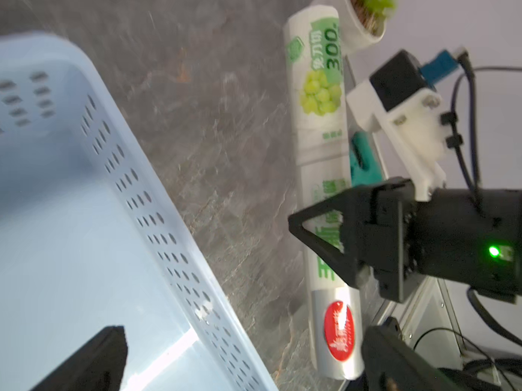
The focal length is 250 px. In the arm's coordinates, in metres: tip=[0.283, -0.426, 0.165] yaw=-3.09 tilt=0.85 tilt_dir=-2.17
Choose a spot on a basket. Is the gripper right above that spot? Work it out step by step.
Basket: at (35, 242)
Spot straight below the gripper: (142, 287)
Gap right in the image ≈ -0.074 m
Gap up in the image ≈ 0.035 m
Image right, in the arm's axes = (cos(yaw), sin(yaw)) = (cos(-3.09), sin(-3.09)) = (-0.999, -0.052)
Image up, in the arm's axes = (-sin(yaw), cos(yaw)) = (0.052, -0.999)
Move = gap right × image right + gap up × image up = -0.074 × (-0.999, -0.052) + 0.035 × (0.052, -0.999) = (0.076, -0.031) m
New position = tip + move = (0.283, -0.426) + (0.076, -0.031) = (0.359, -0.457) m
Length of the move = √(0.076² + (-0.031)²) = 0.082 m
Lined up (within 0.02 m)? 0.082 ≥ 0.02, so no
